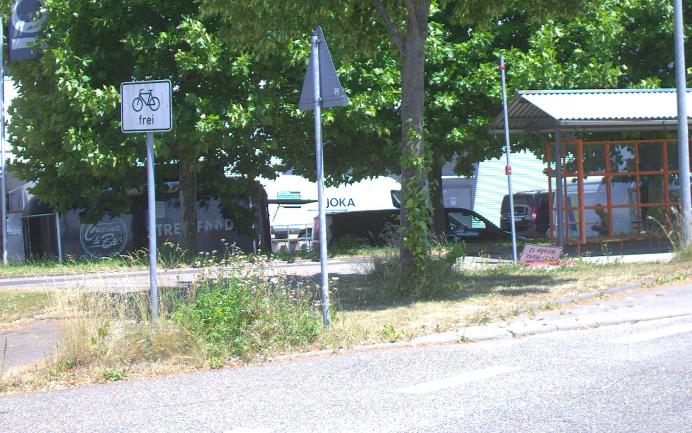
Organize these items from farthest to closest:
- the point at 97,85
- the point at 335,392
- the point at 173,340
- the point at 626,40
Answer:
the point at 626,40 → the point at 97,85 → the point at 173,340 → the point at 335,392

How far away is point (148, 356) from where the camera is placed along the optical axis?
1242 centimetres

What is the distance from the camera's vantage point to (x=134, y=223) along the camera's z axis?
99.7 feet

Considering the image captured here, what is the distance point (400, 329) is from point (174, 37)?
12521 mm

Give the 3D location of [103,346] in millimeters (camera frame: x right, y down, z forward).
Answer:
(-2026, 1070, 12501)

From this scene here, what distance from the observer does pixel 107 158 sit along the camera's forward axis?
24.7 metres

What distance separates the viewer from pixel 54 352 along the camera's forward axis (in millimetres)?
14570

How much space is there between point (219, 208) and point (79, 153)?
5.29 metres

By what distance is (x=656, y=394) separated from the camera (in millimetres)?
10285

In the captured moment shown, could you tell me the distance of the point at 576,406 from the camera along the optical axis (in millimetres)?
9818

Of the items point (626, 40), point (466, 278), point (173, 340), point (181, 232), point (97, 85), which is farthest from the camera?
point (181, 232)

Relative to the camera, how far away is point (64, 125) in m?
28.4

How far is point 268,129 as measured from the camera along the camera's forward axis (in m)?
26.7

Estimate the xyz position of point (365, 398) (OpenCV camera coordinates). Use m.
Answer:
(0.13, 1.25, 10.40)

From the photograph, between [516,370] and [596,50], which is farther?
[596,50]

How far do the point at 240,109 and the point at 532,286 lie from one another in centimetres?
792

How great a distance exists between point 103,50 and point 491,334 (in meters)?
13.9

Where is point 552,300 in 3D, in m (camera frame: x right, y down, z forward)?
(2.24, 0.91, 16.24)

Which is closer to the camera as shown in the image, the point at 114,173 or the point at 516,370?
the point at 516,370

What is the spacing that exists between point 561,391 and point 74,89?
1645 cm

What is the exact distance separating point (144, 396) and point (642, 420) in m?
3.75

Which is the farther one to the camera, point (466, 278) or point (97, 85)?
point (97, 85)

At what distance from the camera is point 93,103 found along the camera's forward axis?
24.5 m
